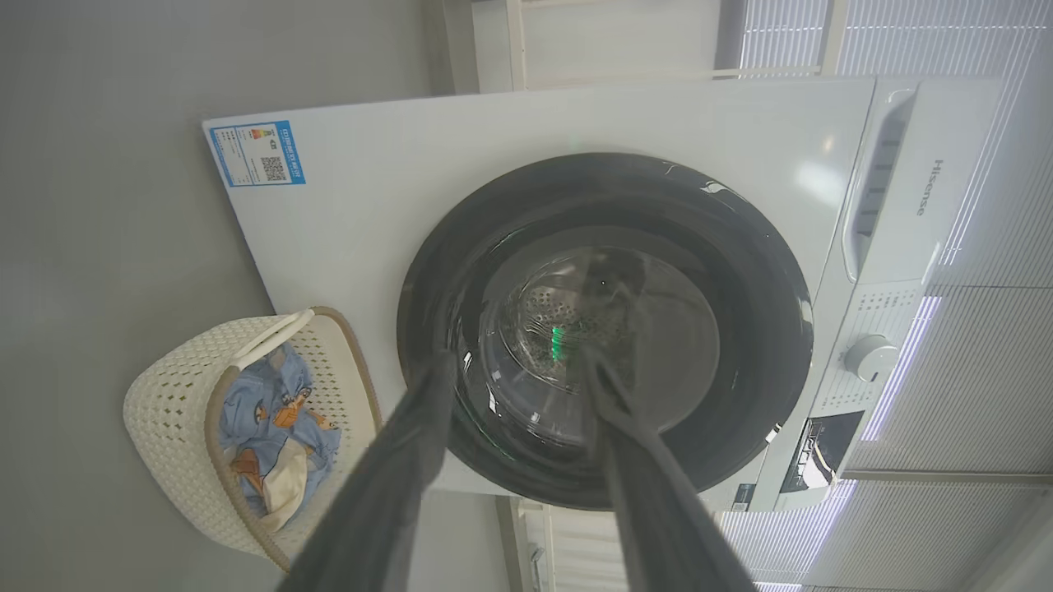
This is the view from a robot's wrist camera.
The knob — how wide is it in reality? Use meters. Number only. 0.052
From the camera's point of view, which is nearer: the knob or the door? door
